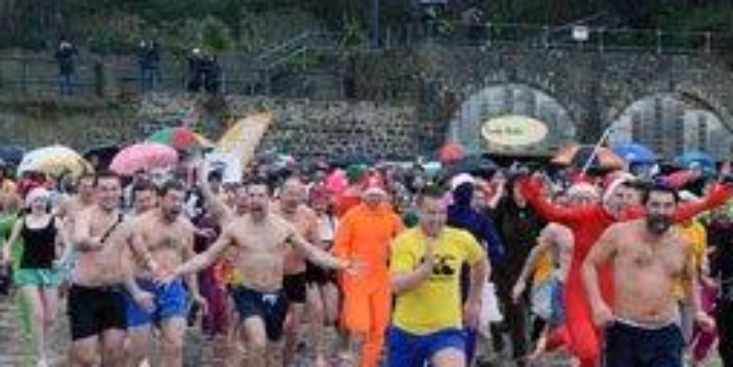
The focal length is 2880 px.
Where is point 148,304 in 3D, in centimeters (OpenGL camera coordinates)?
(-134, -75, -1775)

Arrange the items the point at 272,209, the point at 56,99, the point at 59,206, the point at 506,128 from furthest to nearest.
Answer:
the point at 56,99 > the point at 506,128 > the point at 59,206 > the point at 272,209

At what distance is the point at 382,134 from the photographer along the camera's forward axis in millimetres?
60398

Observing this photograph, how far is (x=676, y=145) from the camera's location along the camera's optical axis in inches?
2515

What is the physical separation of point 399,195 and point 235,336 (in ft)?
20.2

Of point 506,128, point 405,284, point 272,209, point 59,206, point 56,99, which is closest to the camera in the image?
point 405,284

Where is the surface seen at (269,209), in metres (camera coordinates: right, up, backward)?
(-0.63, -0.17, -18.73)

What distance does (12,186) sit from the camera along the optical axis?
25804mm

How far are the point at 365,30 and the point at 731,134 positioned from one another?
27.9ft

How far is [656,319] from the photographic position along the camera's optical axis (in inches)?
570

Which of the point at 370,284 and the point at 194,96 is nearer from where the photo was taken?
the point at 370,284

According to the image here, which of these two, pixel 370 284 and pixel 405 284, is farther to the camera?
pixel 370 284

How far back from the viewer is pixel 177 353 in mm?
18532

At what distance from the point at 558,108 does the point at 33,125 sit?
12.1 metres

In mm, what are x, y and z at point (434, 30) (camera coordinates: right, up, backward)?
(1484, 3342, -63071)

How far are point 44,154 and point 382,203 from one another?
20.4 m

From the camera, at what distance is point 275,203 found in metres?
21.1

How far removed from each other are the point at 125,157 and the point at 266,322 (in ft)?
54.3

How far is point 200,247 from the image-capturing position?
25377mm

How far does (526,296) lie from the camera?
23.0 meters

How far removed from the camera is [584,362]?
16.9 m

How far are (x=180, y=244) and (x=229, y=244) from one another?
812 mm

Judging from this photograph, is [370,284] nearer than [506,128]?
Yes
